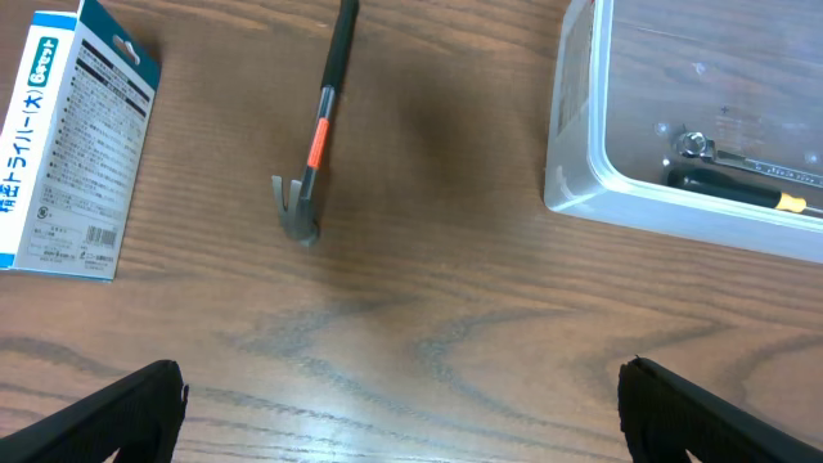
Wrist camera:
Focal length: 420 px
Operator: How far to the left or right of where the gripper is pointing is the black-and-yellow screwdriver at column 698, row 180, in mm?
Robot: 207 mm to the right
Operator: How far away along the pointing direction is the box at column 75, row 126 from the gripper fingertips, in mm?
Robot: 149 mm
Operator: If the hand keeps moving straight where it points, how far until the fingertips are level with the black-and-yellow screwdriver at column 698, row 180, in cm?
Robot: 21.6 cm
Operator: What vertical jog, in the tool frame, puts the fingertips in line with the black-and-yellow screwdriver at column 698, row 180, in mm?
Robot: 26 mm down
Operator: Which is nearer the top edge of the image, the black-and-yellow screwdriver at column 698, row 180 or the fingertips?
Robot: the black-and-yellow screwdriver at column 698, row 180
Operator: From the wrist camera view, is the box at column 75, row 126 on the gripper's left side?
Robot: yes
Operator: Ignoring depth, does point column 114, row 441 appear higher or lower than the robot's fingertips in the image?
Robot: lower
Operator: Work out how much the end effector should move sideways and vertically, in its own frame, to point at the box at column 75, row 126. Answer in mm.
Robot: 178 mm to the left, 26 mm up
